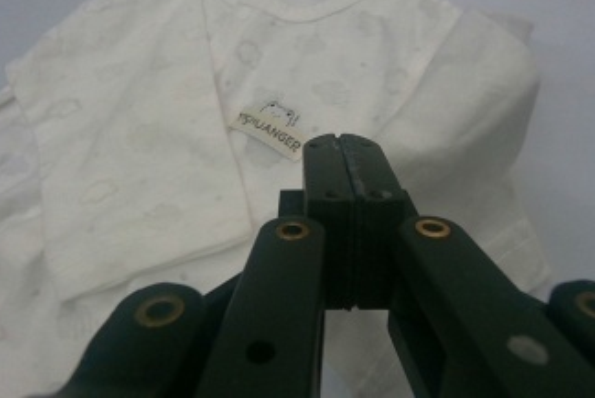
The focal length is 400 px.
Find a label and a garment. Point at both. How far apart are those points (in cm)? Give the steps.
Label: pixel (264, 121), depth ~ 19.0 cm
Garment: pixel (99, 191), depth ~ 18.9 cm
Difference across the image ~ 8.5 cm
Depth difference = 19.0 - 18.9 = 0.1 cm
Total distance = sqrt(difference across the image**2 + depth difference**2) = sqrt(8.5**2 + 0.1**2) = 8.5 cm
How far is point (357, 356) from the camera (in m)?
0.108
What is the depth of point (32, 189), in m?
0.197
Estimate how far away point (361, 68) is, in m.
0.196
